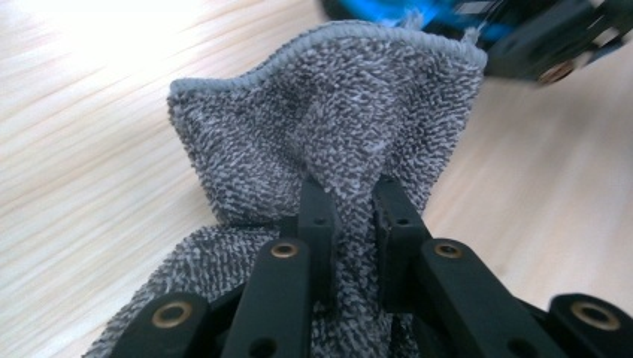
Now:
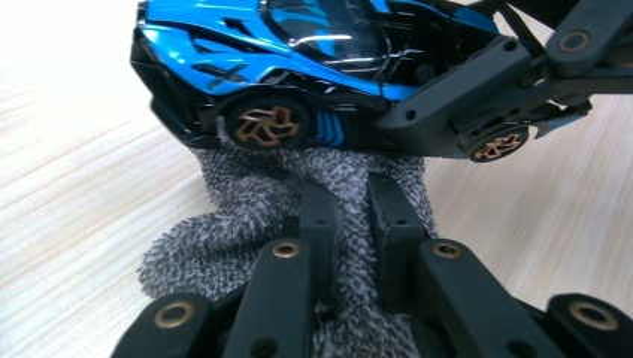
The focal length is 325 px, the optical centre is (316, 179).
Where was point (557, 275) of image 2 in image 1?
[592, 192]
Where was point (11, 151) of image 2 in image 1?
[77, 50]
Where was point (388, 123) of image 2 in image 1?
moved
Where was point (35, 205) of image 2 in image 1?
[108, 100]
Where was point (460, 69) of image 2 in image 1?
moved
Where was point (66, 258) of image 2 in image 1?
[145, 149]
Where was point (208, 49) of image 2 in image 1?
out of view
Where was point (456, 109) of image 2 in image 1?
moved
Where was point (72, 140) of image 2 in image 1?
[134, 44]
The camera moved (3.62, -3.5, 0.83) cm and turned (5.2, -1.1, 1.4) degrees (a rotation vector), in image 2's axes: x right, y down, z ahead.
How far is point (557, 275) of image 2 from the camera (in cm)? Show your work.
In image 1: (592, 192)
Lens distortion: small
Without the rotation = (592, 192) rotated by (-5.2, 1.1, -1.4) degrees = (605, 215)
Shift in y = 215 - 275 = -60 px
Pixels from centre = 215 - 179 = 36 px
Depth = (focal length · move down - pixels from centre · move ahead) / shift = (325 · (-3.5) - 36 · 0.83) / (-60) = (-1137.5 - 29.88) / (-60) = -1167.38 / (-60) = 19.5 cm
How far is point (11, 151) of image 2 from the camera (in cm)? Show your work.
In image 1: (77, 50)
Lens distortion: small
Without the rotation = (77, 50) rotated by (-5.2, 1.1, -1.4) degrees = (91, 90)
Shift in x = 91 - 11 = 80 px
Pixels from centre = 91 - 316 = -225 px
Depth = (focal length · move right - pixels from centre · move ahead) / shift = (325 · 3.62 - (-225) · 0.83) / 80 = (1176.5 - (-186.75)) / 80 = 1363.25 / 80 = 17.0 cm
